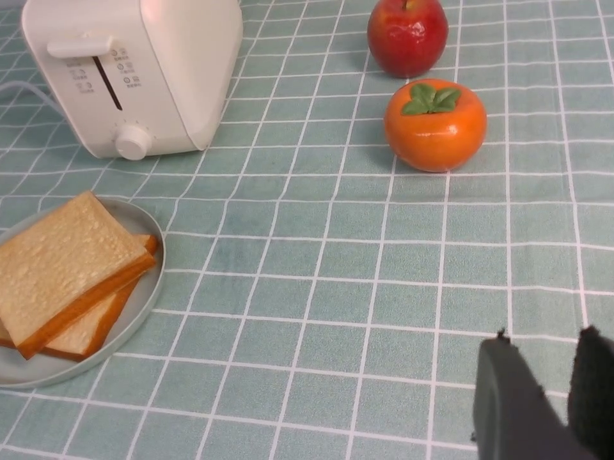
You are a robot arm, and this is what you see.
From the viewpoint of this photo, the surface at column 114, row 381 is 42 centimetres away.
Of the surface at column 382, row 326 and the surface at column 172, row 178, the shallower in depth is the surface at column 382, row 326.
In camera coordinates, the surface at column 373, row 142 has a depth of 55 centimetres.
In this photo, of the surface at column 231, row 289 and the surface at column 144, row 209, the one closer to the camera is the surface at column 231, row 289.
The z-distance from the camera to the surface at column 334, row 175 is 53 centimetres.
The real-world distance between the surface at column 231, row 289 and the surface at column 334, row 175 is approximately 14 centimetres.
